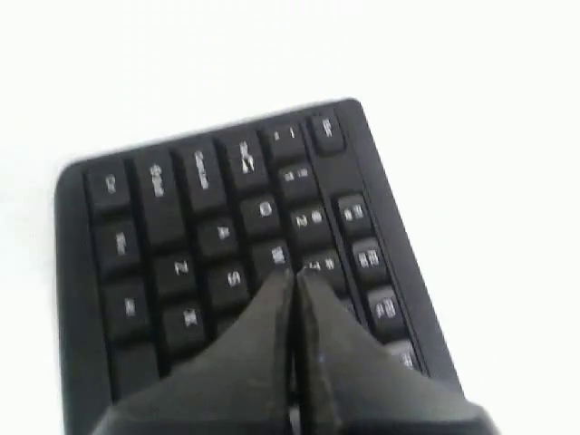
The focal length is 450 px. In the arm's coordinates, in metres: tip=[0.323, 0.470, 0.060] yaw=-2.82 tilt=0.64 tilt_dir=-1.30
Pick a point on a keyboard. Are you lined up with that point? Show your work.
Keyboard: at (174, 227)
Where the gripper would land if it went straight down: (283, 325)
Gap right in the image ~ -0.045 m
Gap up in the image ~ 0.037 m
Image right, in the arm's axes = (cos(yaw), sin(yaw)) = (cos(-2.82), sin(-2.82)) = (-0.949, -0.316)
Image up, in the arm's axes = (-sin(yaw), cos(yaw)) = (0.316, -0.949)
Move = gap right * image right + gap up * image up = -0.045 * (-0.949, -0.316) + 0.037 * (0.316, -0.949) = (0.054, -0.021) m
New position = tip + move = (0.323, 0.470) + (0.054, -0.021) = (0.377, 0.449) m
Length of the move = sqrt(0.054**2 + (-0.021)**2) = 0.058 m
Lined up (within 0.02 m)? 0.058 >= 0.02, so no
